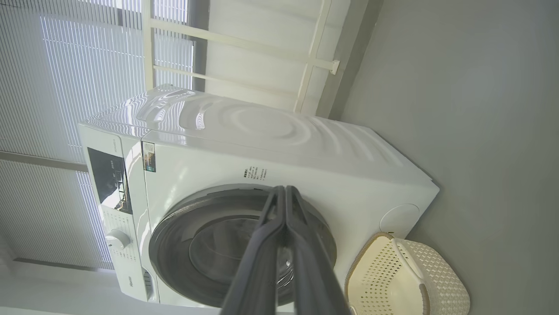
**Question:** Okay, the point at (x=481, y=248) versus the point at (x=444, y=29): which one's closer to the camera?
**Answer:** The point at (x=481, y=248)

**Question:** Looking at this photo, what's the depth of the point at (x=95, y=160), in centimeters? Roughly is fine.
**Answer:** 44 cm

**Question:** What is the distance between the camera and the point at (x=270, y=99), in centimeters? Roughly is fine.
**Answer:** 132 cm

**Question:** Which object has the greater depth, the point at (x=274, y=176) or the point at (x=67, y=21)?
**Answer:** The point at (x=67, y=21)

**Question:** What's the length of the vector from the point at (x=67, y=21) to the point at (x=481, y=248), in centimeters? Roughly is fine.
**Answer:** 201 cm

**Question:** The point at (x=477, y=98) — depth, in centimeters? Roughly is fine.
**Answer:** 49 cm

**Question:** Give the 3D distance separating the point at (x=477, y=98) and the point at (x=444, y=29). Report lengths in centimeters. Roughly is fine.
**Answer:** 28 cm

